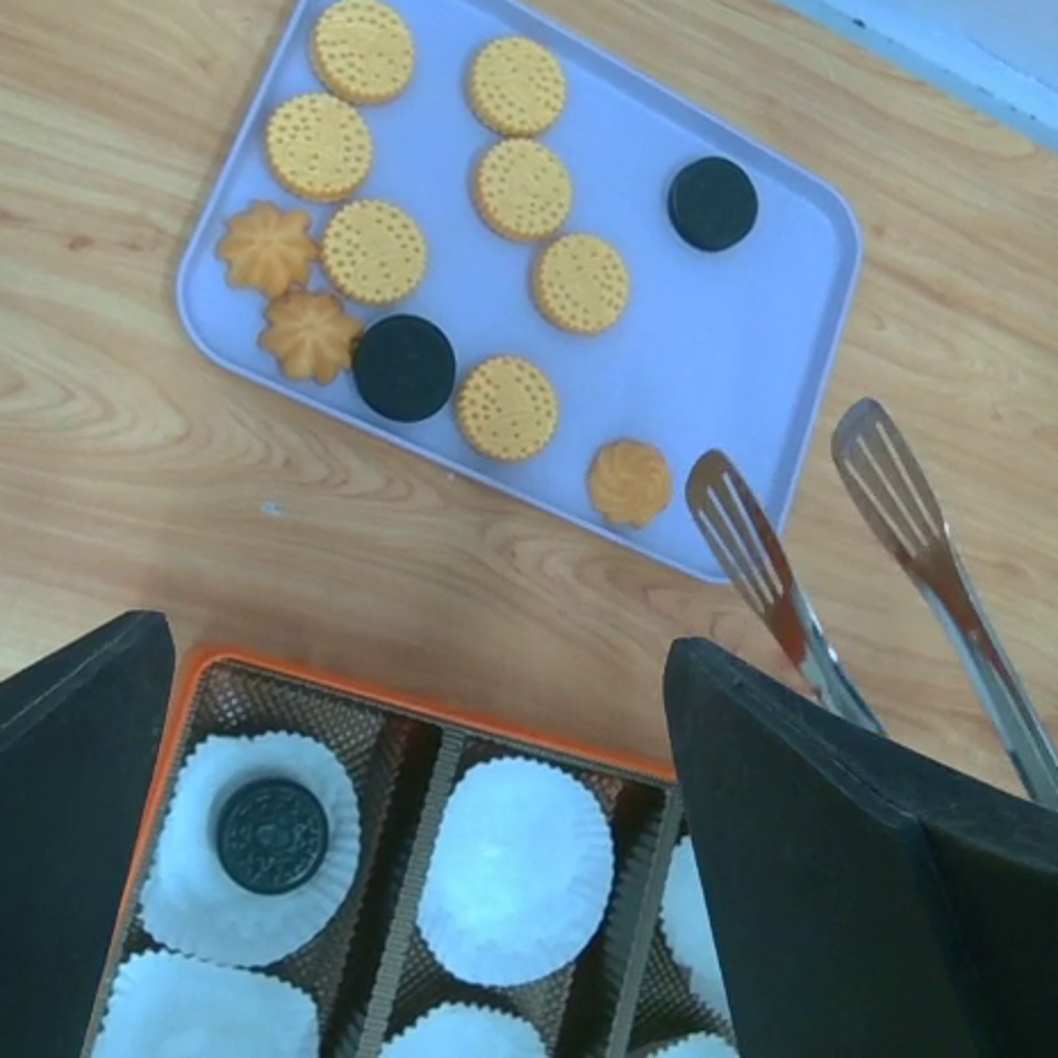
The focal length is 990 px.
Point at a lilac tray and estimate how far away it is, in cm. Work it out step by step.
Position in the image: (699, 376)
Edges: (242, 123), (822, 385)
Apparent span = √((822 − 242)² + (385 − 123)²) = 636 px
Actual span ≈ 31.2 cm
Distance = focal length × actual span ÷ apparent span = 990 × 31.2 ÷ 636 = 48.6 cm
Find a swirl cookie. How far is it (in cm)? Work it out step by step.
Position in the image: (631, 483)
Edges: (630, 440), (630, 524)
Apparent span = 524 − 440 = 84 px
Actual span ≈ 4.0 cm
Distance = focal length × actual span ÷ apparent span = 990 × 4.0 ÷ 84 = 47.1 cm
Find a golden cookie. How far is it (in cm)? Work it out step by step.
Position in the image: (317, 126)
Edges: (278, 108), (355, 185)
Apparent span = √((355 − 278)² + (185 − 108)²) = 109 px
Actual span ≈ 4.7 cm
Distance = focal length × actual span ÷ apparent span = 990 × 4.7 ÷ 109 = 42.7 cm
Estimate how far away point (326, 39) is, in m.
0.434
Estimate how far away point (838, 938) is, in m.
0.087
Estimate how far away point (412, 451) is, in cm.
44.1
